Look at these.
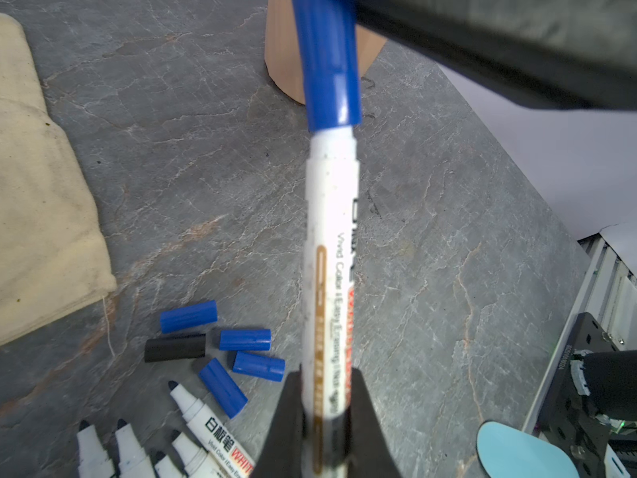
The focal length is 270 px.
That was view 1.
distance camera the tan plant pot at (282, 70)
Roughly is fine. About 29 centimetres
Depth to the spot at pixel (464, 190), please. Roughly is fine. About 38 centimetres
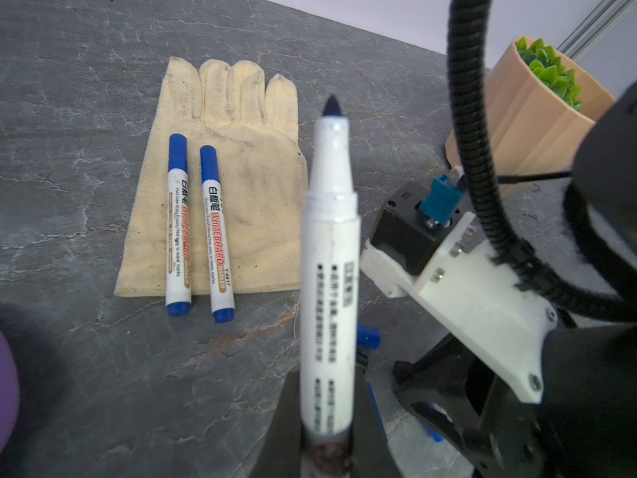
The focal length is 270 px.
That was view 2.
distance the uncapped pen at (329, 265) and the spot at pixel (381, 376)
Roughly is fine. About 18 centimetres
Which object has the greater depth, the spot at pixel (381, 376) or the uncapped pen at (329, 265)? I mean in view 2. The spot at pixel (381, 376)
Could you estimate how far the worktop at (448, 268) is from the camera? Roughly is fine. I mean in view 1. About 31 centimetres
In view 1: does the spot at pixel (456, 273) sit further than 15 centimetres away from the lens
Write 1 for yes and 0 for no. 1
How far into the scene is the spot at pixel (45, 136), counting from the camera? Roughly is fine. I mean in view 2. About 21 centimetres
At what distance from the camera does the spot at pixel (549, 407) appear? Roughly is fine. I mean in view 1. About 28 centimetres
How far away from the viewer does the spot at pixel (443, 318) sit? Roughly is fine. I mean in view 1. About 28 centimetres
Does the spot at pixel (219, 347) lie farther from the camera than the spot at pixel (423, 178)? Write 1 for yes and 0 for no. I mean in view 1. 0
